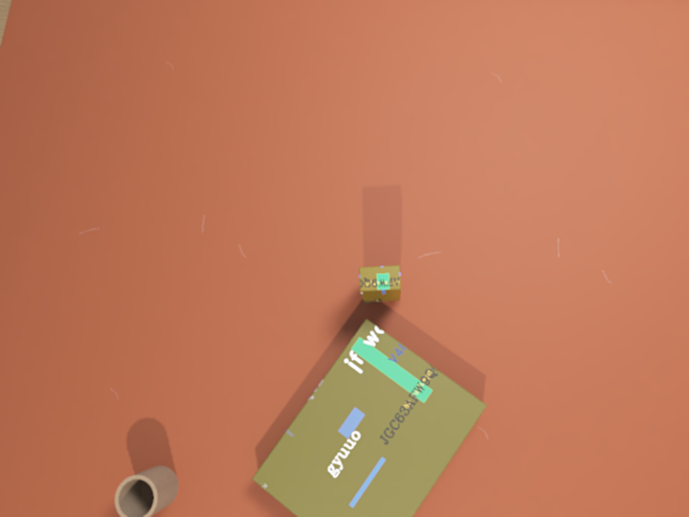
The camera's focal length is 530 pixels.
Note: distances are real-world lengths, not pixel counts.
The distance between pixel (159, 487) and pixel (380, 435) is 7.3 in.
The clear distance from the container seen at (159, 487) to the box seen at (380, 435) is 2.8 in.
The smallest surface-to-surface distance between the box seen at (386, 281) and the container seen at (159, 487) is 8.9 in.
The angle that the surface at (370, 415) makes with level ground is 0 deg.
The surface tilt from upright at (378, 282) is 90 deg.
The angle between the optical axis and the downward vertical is 13 deg.
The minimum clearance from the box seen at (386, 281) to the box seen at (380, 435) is 0.7 in.
